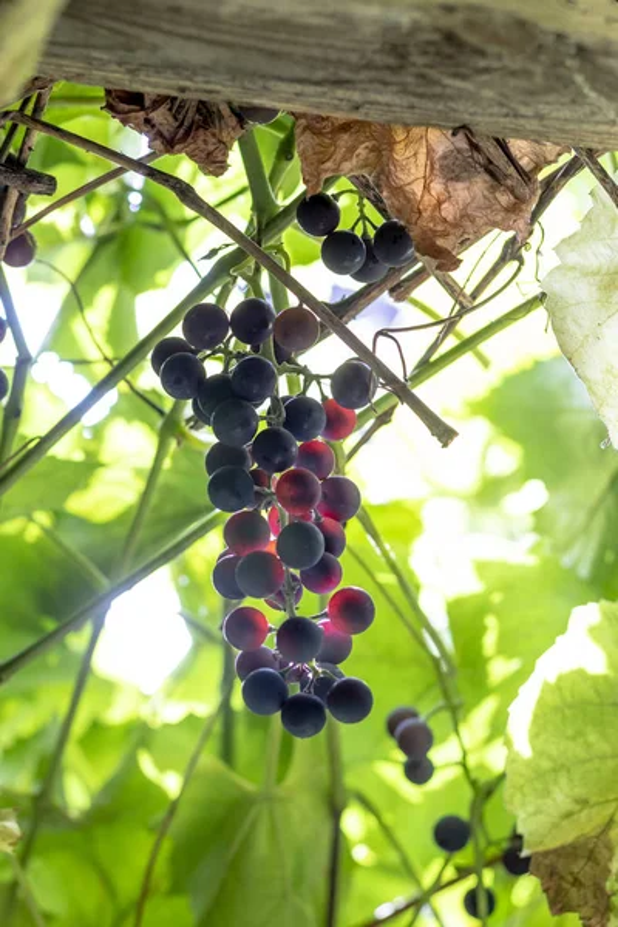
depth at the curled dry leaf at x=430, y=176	536 millimeters.
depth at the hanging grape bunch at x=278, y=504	576 millimeters.
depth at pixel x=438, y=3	407 millimeters.
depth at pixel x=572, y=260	565 millimeters.
